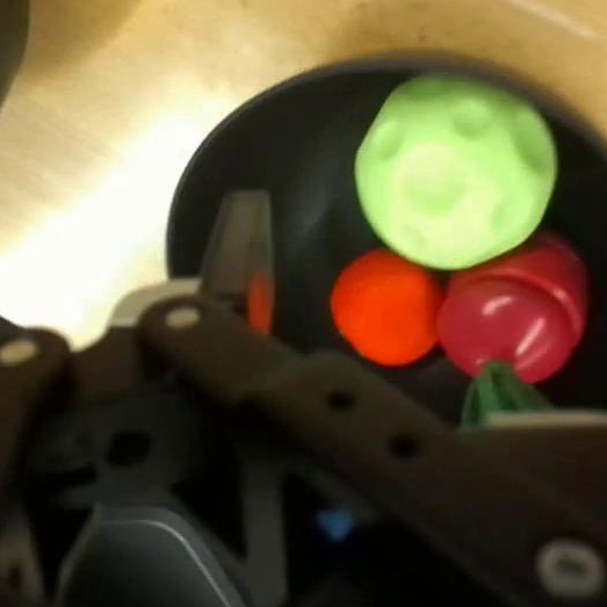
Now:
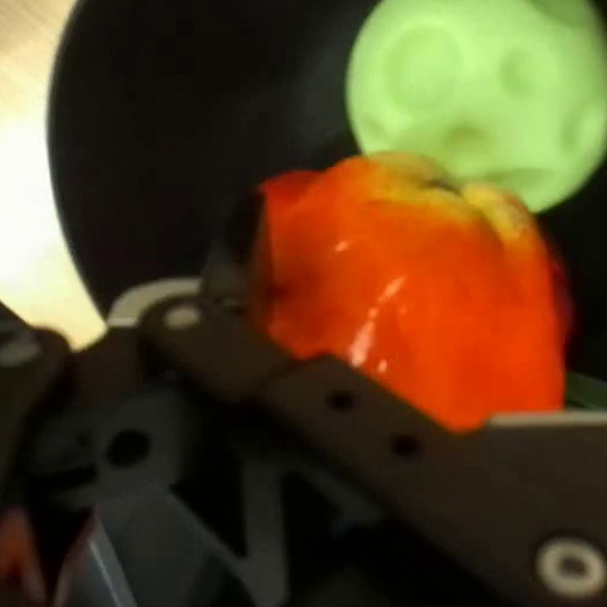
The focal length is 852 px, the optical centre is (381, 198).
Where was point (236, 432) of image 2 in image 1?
on the gripper
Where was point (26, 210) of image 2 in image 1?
hidden
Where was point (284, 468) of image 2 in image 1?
on the gripper
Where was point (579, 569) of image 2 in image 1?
on the gripper
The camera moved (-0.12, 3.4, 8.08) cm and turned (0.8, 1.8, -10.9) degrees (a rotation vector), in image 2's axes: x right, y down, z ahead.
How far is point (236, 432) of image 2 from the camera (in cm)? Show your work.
In image 1: it moves with the camera, so can't triangulate
Estimated depth ≈ 9.5 cm
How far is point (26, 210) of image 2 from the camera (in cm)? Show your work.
In image 1: hidden, so can't triangulate
Estimated depth ≈ 32.6 cm
